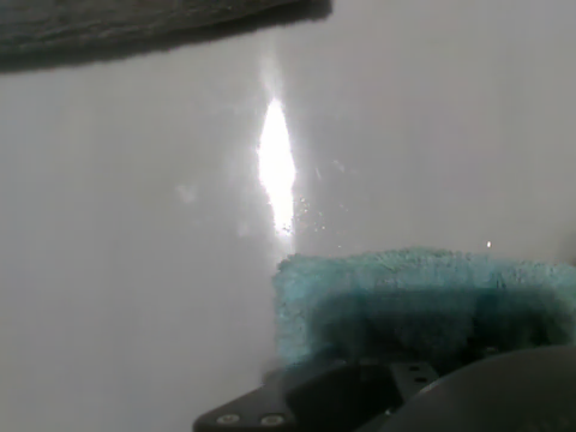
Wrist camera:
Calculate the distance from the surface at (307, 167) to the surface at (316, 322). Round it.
approx. 4 inches

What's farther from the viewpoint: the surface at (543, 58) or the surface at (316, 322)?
the surface at (543, 58)

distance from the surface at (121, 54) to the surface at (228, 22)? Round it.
approx. 2 inches

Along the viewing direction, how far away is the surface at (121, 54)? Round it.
approx. 10 inches

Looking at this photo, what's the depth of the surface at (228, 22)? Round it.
approx. 10 inches

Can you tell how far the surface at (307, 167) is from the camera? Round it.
approx. 9 inches

